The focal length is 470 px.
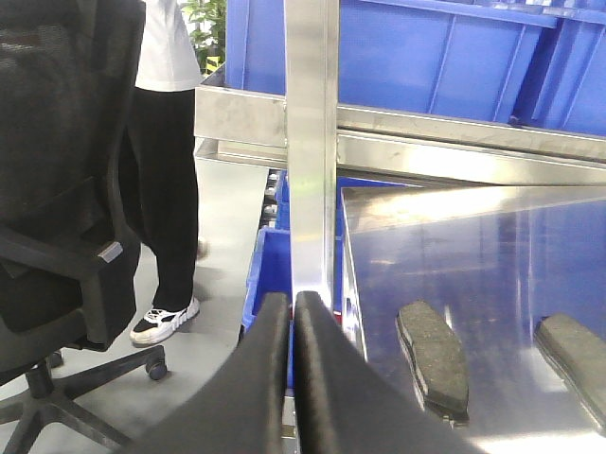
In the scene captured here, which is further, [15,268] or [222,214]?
[222,214]

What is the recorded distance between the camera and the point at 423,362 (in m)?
0.31

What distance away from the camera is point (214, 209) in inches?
87.87

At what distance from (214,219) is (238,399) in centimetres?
209.3

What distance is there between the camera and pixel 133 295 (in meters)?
0.95

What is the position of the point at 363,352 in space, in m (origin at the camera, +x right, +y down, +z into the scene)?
(0.052, 0.107, 0.341)

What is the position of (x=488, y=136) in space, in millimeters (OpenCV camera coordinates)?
(265, -94, 635)

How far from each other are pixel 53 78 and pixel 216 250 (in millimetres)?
1212

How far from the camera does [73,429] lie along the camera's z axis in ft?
3.35

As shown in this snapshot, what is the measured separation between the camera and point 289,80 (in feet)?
1.83

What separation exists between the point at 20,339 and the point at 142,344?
0.65 metres

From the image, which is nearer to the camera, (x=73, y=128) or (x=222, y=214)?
(x=73, y=128)

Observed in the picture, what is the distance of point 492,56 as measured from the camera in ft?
2.19

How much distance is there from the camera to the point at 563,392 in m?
0.30

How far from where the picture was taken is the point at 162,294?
1.47 meters

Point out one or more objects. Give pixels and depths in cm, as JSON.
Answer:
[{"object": "black office chair", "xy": [57, 189], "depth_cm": 81.8}, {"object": "person", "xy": [171, 142], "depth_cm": 116.7}]

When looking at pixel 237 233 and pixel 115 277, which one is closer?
pixel 115 277

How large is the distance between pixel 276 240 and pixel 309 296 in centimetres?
97.9
